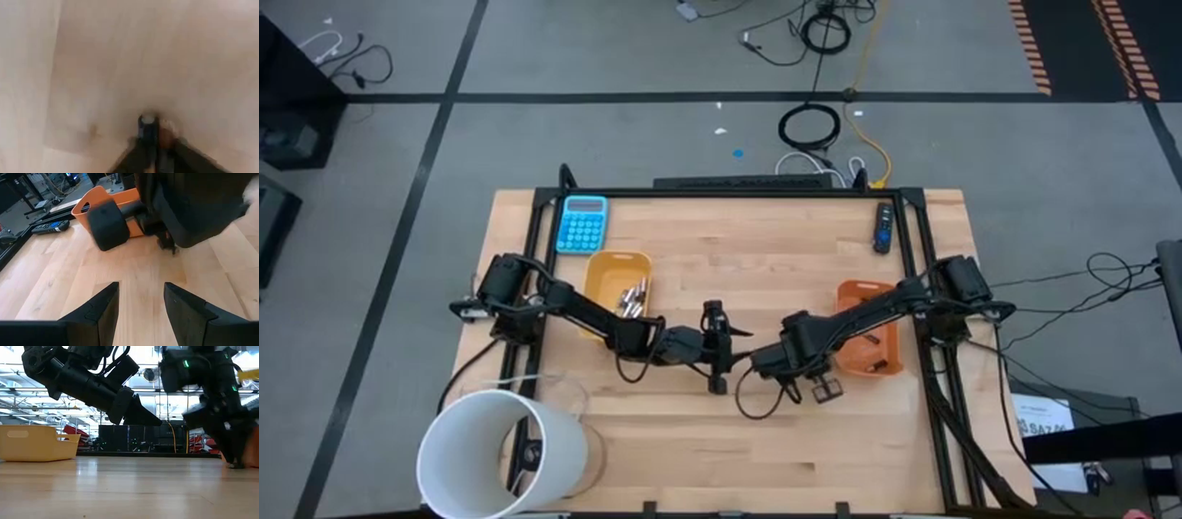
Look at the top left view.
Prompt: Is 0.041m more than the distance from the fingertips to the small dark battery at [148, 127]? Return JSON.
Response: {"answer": true}

